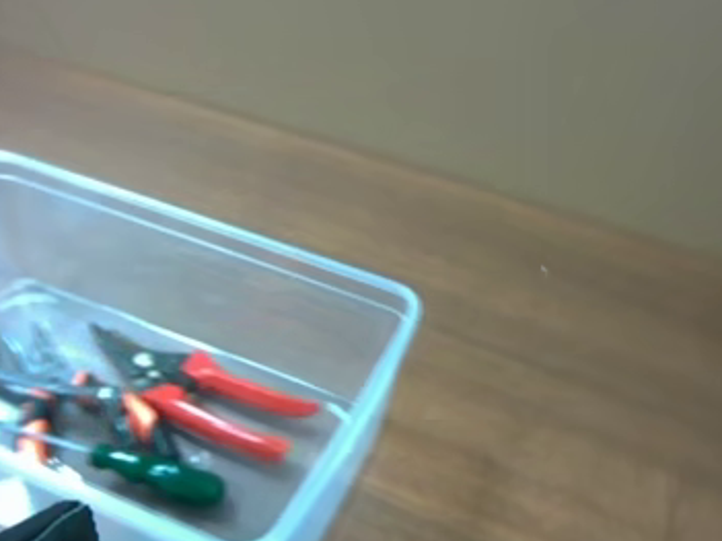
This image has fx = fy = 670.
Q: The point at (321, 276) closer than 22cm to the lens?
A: No.
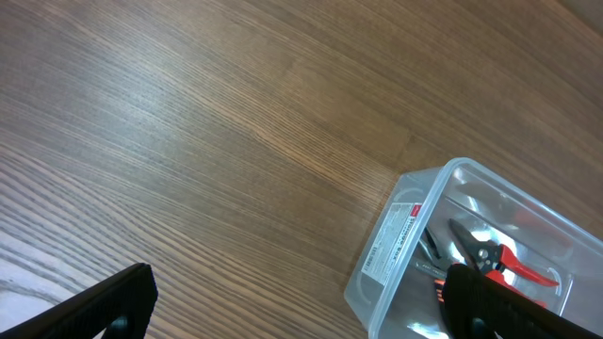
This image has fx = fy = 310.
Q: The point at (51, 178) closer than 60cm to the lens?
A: Yes.
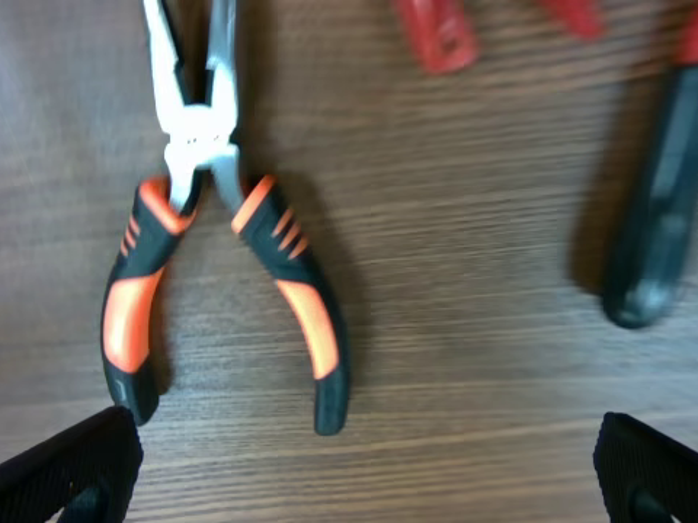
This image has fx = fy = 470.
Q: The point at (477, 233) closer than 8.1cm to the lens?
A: No.
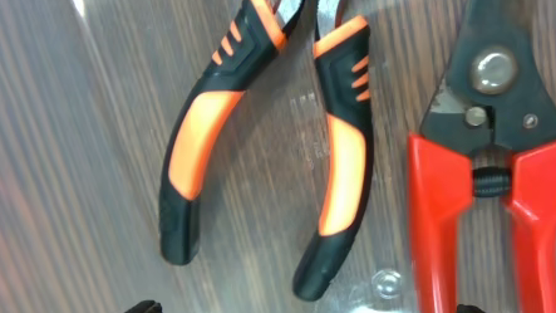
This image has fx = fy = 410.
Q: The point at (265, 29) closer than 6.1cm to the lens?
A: No.
